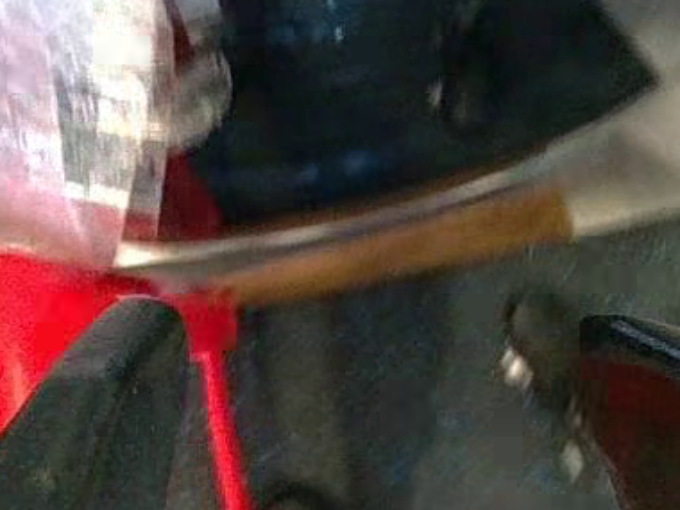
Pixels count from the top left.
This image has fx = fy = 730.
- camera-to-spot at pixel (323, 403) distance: 662mm
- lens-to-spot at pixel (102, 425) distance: 66mm
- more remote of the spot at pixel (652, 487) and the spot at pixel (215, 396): The spot at pixel (215, 396)
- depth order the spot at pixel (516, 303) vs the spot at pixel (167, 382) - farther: The spot at pixel (516, 303)
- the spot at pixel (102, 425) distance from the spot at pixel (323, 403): 607mm
